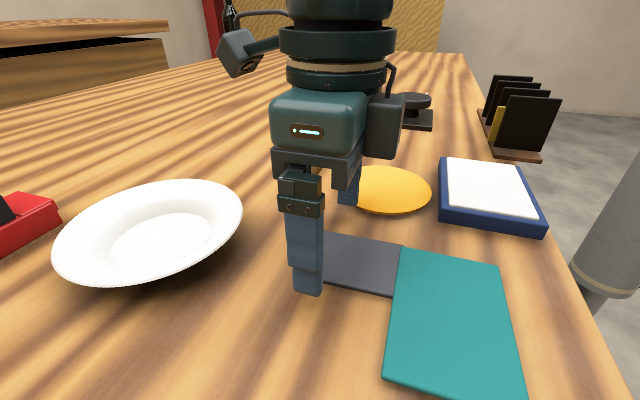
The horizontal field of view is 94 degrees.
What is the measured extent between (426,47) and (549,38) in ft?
4.900

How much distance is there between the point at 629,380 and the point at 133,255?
4.414ft

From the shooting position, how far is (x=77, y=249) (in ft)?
0.794

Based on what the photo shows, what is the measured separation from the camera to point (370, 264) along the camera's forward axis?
0.253m

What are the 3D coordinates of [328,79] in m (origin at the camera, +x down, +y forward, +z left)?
(-0.066, 0.165, -0.005)

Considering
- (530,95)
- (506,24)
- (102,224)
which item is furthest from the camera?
(506,24)

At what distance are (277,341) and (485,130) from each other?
1.615ft

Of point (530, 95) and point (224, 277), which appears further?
point (530, 95)

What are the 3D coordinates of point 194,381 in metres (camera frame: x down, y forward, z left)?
(0.108, 0.180, 0.075)

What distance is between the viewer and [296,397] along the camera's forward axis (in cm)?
17.2

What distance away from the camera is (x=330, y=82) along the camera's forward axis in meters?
0.165

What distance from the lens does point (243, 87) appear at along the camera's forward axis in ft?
2.674

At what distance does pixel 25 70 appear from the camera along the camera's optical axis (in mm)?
991

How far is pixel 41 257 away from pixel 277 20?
9.124 ft

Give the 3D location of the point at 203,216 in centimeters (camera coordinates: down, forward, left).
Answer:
(1.7, 30.8, 12.0)

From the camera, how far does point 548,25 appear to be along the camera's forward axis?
2800 mm

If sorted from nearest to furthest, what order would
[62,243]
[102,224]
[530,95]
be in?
[62,243] → [102,224] → [530,95]

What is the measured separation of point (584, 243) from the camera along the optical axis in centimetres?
64.8

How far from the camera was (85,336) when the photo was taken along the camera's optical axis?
20.4 centimetres

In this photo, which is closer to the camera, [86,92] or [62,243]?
[62,243]

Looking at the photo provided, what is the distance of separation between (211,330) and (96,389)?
0.221ft

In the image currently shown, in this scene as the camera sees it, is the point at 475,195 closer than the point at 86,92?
Yes

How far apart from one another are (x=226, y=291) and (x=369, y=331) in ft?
0.370
